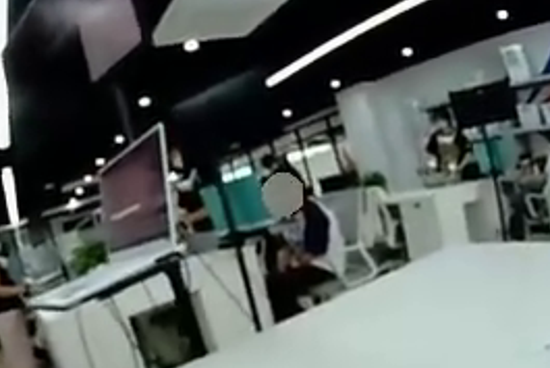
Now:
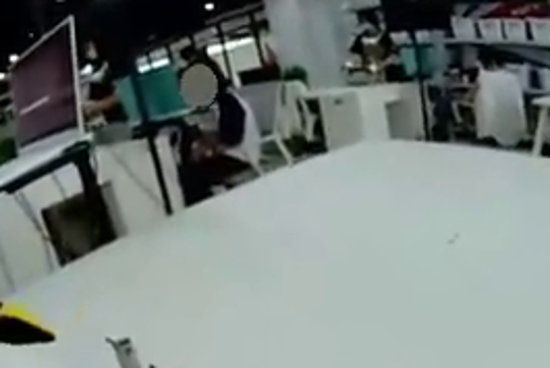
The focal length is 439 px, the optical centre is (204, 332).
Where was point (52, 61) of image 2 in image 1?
[142, 169]
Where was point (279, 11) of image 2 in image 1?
[353, 115]
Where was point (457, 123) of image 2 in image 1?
[532, 217]
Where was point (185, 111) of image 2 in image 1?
[270, 221]
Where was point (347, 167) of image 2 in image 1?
[431, 275]
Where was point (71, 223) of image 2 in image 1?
[159, 329]
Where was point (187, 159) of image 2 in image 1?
[273, 268]
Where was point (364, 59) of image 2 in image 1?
[439, 159]
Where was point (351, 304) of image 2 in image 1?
out of view
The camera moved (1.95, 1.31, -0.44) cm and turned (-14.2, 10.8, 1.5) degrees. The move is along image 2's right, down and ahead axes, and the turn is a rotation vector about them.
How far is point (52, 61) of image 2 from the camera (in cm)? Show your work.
In image 1: (142, 169)
Lens distortion: too large to triangulate
Estimated depth ≈ 70.8 cm
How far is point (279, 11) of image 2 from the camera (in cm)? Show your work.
In image 1: (353, 115)
Lens distortion: too large to triangulate
Estimated depth ≈ 485.2 cm
